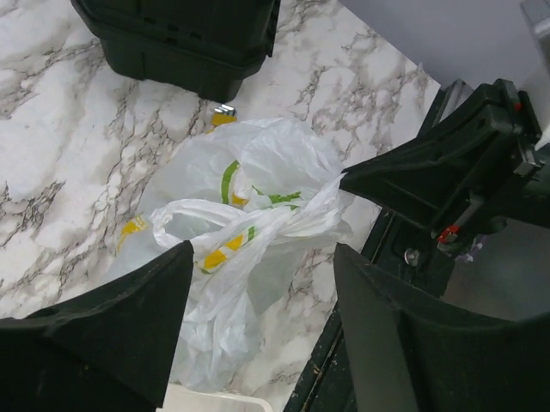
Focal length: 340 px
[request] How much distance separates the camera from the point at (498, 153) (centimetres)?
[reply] 19.9
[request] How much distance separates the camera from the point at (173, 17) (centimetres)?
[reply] 34.5
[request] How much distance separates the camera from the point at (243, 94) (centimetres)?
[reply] 50.7
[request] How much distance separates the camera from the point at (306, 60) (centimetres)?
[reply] 56.4
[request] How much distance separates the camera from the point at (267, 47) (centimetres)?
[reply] 40.5
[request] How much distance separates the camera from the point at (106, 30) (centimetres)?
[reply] 35.5
